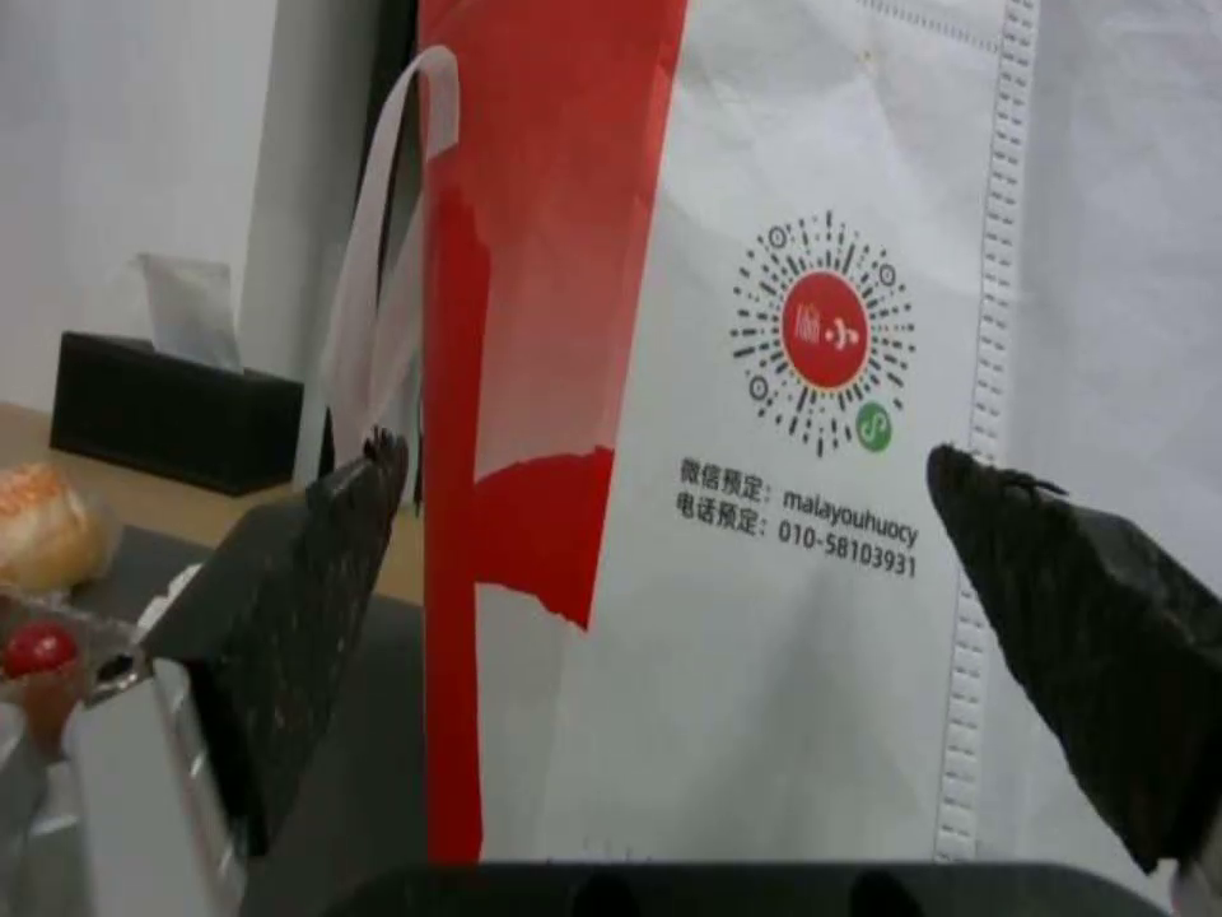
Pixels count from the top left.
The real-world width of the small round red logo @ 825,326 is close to 2.2 centimeters.
